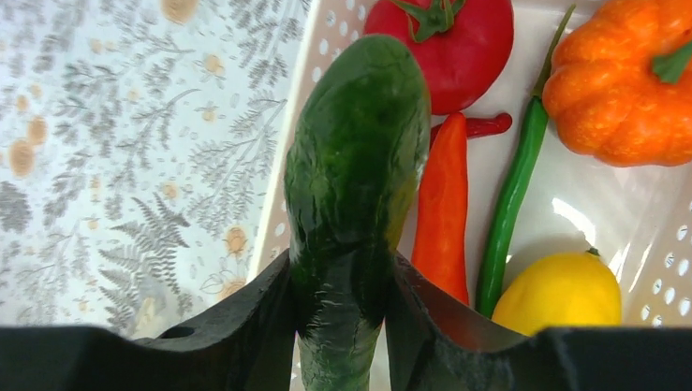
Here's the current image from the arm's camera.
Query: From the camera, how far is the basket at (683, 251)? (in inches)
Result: 7.7 in
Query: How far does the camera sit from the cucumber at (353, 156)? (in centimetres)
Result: 7.4 cm
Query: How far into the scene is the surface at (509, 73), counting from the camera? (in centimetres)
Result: 24.6 cm
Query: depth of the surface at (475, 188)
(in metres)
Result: 0.257 m
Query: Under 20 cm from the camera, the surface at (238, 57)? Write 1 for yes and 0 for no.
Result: 0
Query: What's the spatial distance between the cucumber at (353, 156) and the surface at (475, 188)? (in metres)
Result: 0.200 m
